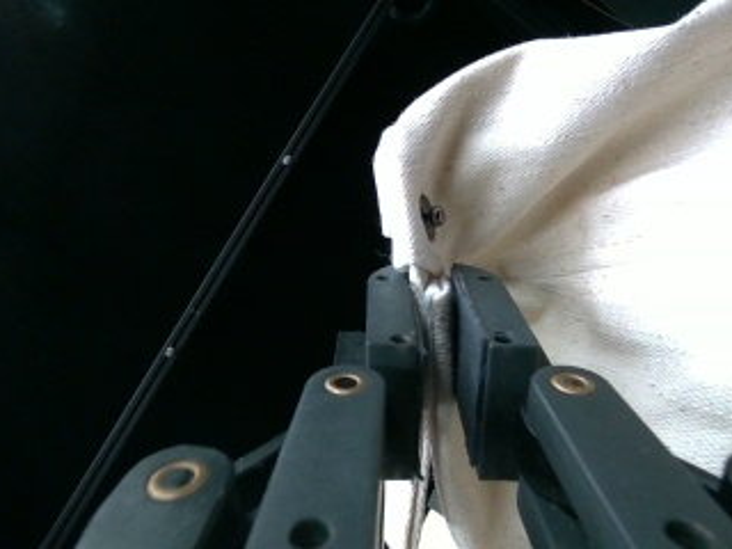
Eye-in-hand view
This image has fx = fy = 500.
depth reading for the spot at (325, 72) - 133 cm.
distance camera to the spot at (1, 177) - 111 cm.
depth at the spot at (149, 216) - 120 cm.
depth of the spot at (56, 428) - 114 cm.
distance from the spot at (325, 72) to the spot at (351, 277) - 55 cm.
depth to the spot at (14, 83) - 112 cm.
